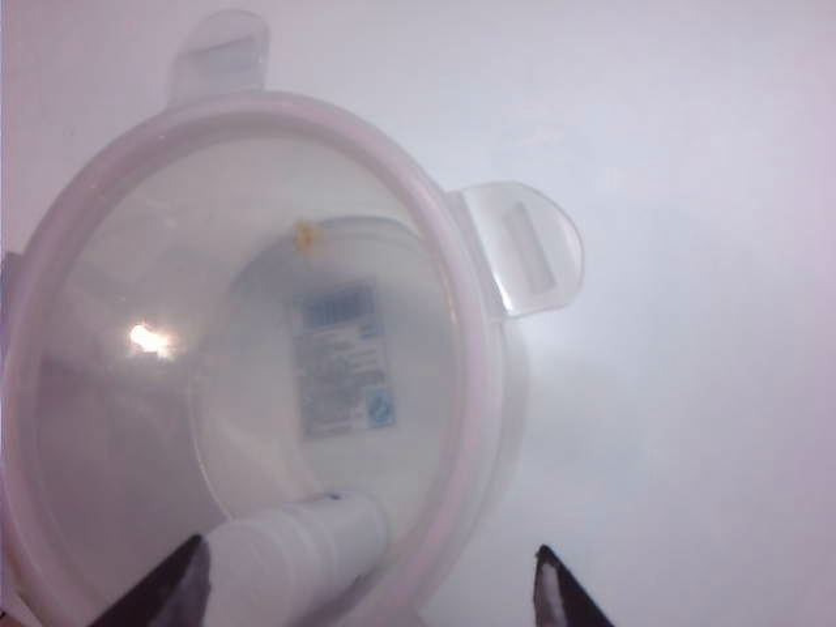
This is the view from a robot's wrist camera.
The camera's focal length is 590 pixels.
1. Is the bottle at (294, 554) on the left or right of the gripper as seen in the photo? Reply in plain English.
left
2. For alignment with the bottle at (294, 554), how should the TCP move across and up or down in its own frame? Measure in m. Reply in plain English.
Shift 0.027 m to the left and 0.059 m down.
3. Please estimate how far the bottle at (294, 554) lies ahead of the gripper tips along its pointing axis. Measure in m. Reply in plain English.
That'd be 0.040 m.
